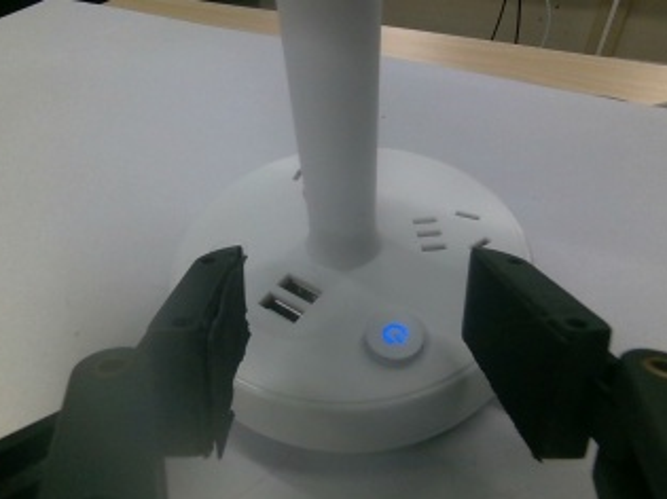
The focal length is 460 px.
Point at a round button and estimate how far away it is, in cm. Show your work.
Pixel: (394, 333)
Edge pixels: (365, 338), (424, 338)
Span in the image = 424 − 365 = 59 px
Actual span ≈ 1.5 cm
Distance = focal length × actual span ÷ span in the image = 460 × 1.5 ÷ 59 = 11.7 cm
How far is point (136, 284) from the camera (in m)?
0.18
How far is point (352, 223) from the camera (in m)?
0.13
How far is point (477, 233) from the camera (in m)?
0.14
